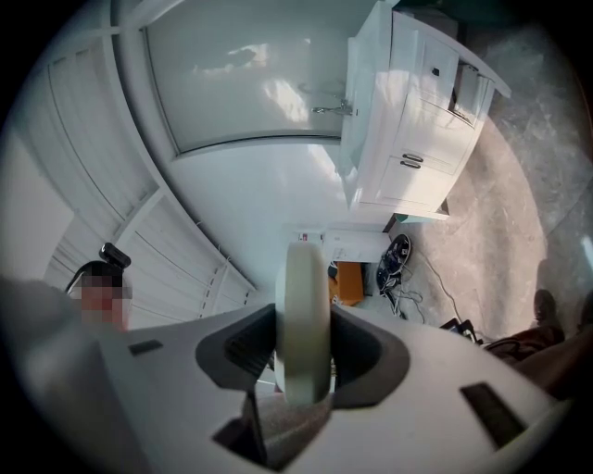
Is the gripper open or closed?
Closed around an object

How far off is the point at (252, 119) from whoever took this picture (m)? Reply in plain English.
0.96 m from the camera.

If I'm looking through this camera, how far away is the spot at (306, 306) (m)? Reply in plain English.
That's 0.09 m.

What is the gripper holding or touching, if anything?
A pale, rounded, whitish object

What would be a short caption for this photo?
Fisheye gripper view of a room with a white cabinet

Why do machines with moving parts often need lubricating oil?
Oil reduces friction and wear between the parts that rub together.

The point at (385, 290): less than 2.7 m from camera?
yes

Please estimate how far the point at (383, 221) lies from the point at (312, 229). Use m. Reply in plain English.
Close to 0.88 m.

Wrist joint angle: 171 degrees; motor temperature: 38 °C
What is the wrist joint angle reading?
171 degrees

